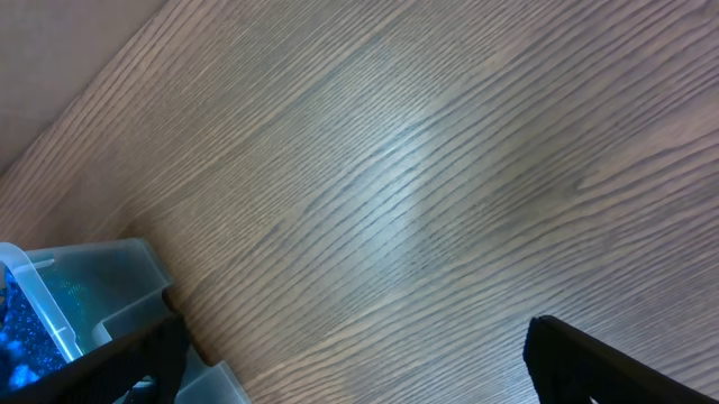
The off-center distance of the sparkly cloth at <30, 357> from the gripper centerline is 27.5 cm left.
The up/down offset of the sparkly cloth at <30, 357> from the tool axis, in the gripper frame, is 17.6 cm down.
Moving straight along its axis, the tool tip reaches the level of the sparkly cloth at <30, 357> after 14.9 cm.
